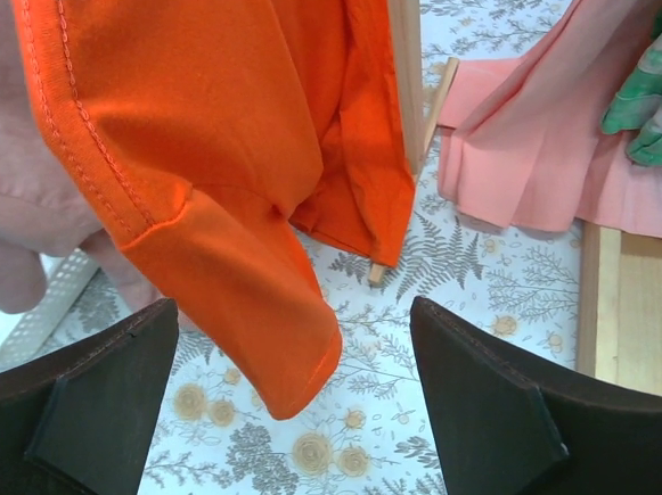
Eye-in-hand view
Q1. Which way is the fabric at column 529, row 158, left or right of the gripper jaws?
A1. Right

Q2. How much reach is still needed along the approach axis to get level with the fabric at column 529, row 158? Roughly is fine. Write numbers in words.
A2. Twenty-six centimetres

